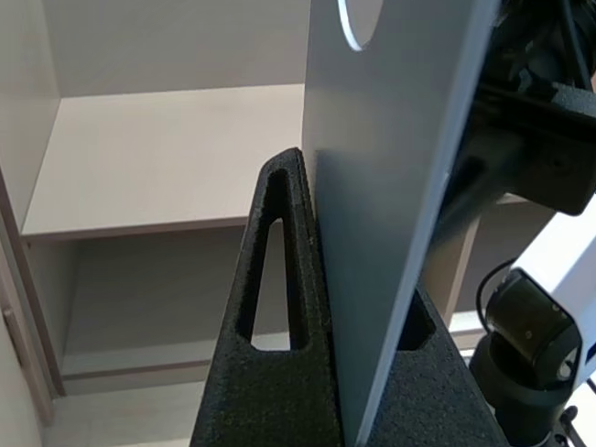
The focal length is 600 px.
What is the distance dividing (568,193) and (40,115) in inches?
37.68

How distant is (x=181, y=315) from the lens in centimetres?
120.2

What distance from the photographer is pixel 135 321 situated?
1.18 meters

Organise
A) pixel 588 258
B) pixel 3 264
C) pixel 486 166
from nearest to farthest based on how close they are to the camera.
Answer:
pixel 486 166, pixel 588 258, pixel 3 264

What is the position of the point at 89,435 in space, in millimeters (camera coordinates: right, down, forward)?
(-371, 377, 1051)

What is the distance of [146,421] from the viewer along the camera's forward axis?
1.08 metres

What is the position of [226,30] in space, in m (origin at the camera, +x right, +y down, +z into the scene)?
(-0.147, -0.397, 1.204)

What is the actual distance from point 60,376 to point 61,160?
1.297 feet

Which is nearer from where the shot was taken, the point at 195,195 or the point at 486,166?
the point at 486,166

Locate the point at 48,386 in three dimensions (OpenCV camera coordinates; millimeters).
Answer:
(-438, 285, 1027)

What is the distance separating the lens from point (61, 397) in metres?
1.10

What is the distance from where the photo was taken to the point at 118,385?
111.7cm

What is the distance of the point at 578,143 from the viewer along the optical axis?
298mm

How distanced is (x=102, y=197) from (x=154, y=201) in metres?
0.09

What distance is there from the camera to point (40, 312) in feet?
3.15

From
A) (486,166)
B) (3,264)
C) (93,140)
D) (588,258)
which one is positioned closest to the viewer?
(486,166)

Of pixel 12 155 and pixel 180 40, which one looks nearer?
pixel 12 155

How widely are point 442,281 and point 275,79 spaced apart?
0.55 meters

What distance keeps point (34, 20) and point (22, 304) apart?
521 millimetres

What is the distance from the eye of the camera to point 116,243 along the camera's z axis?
4.367 ft

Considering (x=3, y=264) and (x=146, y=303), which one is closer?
(x=3, y=264)

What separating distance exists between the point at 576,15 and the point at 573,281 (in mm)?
203

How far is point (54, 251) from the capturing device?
3.468 feet
